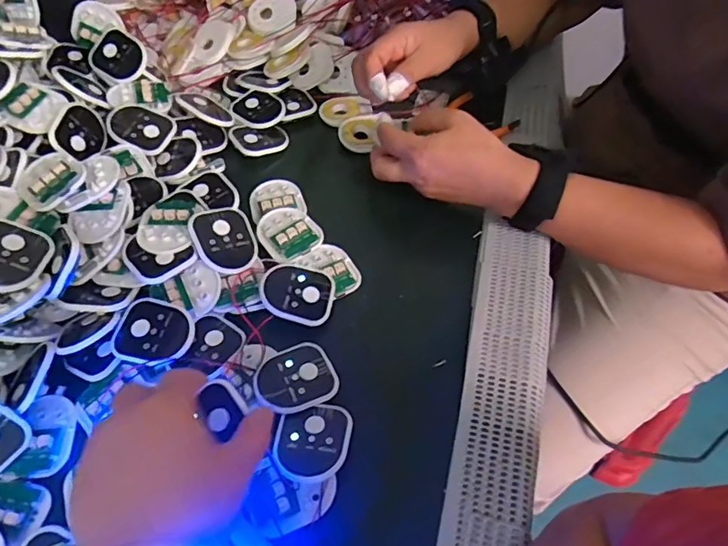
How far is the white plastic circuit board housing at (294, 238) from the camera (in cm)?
46.2
